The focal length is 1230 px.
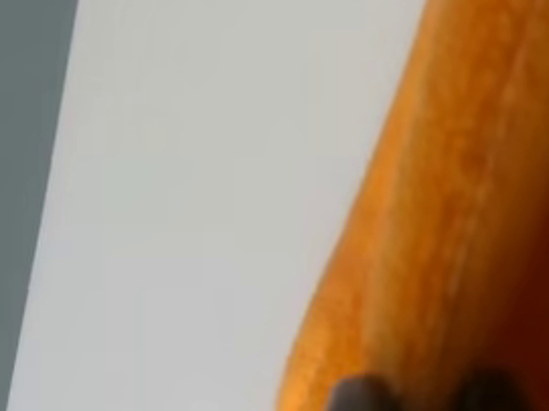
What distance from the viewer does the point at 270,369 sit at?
208mm

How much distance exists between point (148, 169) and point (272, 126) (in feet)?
0.103

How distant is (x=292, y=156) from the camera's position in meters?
0.202

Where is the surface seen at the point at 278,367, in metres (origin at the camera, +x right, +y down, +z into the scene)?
(0.001, 0.027, 0.206)

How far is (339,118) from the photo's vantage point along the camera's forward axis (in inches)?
7.64

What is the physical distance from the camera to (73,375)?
0.243 m

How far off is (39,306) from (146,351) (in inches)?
1.26

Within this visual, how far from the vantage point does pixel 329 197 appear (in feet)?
0.646

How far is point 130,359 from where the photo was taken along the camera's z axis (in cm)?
23.2

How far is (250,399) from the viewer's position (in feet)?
0.694

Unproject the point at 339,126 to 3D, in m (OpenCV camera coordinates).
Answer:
(0.010, -0.012, 0.194)

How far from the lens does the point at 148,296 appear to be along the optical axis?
22.7 cm

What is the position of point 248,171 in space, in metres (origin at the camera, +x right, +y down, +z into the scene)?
(-0.004, -0.006, 0.209)

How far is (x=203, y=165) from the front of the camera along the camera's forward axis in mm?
216
